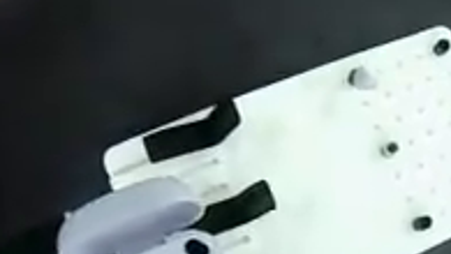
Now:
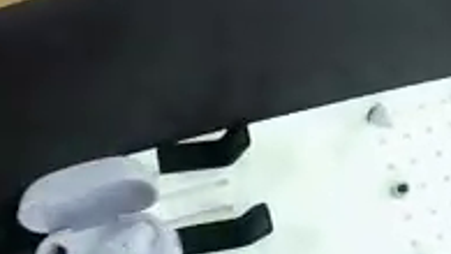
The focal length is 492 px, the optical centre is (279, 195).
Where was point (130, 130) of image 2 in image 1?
[109, 120]
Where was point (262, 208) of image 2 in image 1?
[262, 186]
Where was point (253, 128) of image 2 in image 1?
[239, 103]
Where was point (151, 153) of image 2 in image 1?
[137, 141]
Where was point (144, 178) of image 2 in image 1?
[189, 199]
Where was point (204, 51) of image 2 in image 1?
[173, 30]
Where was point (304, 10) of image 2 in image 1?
out of view
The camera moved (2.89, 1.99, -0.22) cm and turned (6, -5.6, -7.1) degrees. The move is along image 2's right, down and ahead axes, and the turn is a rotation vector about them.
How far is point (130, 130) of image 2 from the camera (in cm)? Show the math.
Match in image 1: (109, 120)
Lens distortion: too large to triangulate
Depth by eye ≈ 37.6 cm
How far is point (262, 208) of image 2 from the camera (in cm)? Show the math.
Match in image 1: (262, 186)
Lens distortion: small
Corrected for the turn = (262, 186) rotated by (-6, 5.6, 7.1) degrees = (308, 239)
Parallax in x = 308 − 262 = 46 px
Pixels from centre = 308 − 279 = 29 px
Depth = (focal length × move right − pixels from centre × move ahead) / parallax = (492 × 2.89 − 29 × (-0.22)) / 46 = (1421.88 − (-6.38)) / 46 = 1428.26 / 46 = 31.0 cm
